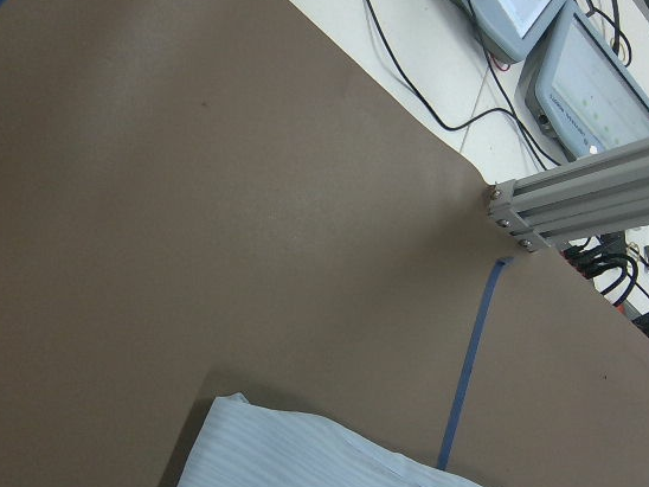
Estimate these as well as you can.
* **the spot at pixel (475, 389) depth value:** 0.439 m
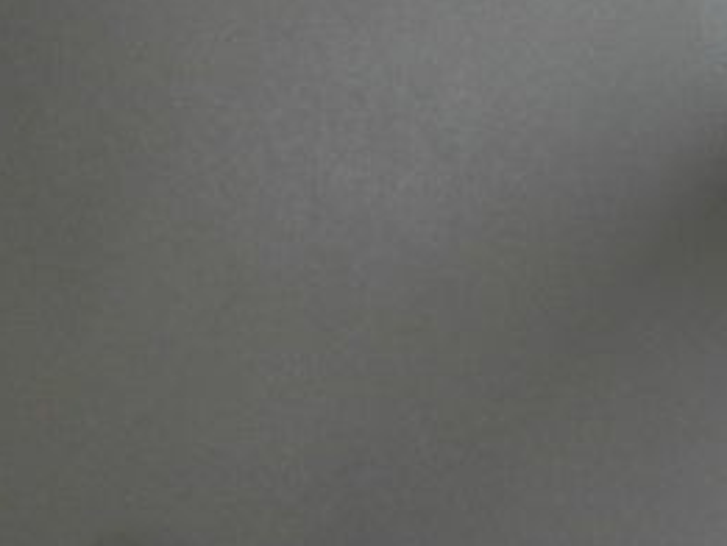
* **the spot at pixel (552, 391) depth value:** 0.327 m
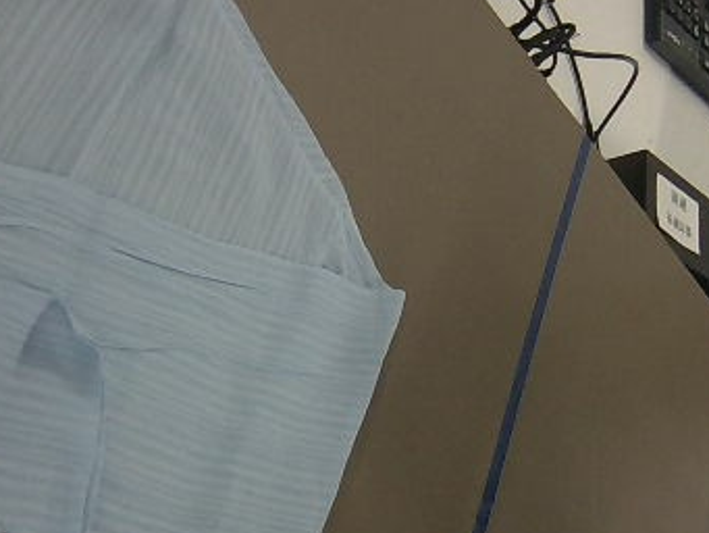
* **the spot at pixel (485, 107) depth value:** 0.587 m
